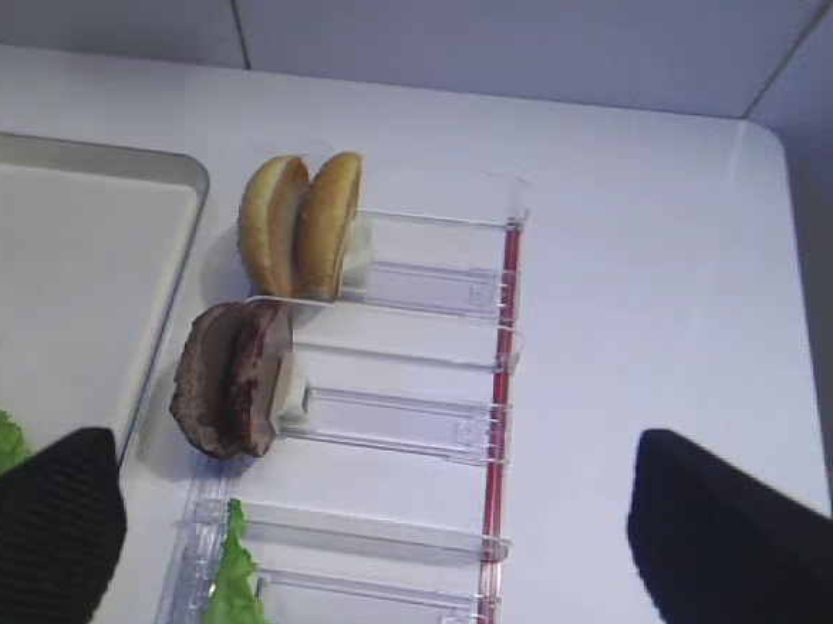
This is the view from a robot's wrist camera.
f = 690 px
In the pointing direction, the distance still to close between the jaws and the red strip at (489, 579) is 21.8 centimeters.
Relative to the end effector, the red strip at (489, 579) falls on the right.
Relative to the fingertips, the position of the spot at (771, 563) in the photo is lower.
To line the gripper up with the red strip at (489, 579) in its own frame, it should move 6.5 centimeters to the right and 22.3 centimeters down.
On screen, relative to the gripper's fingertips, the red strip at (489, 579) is lower.
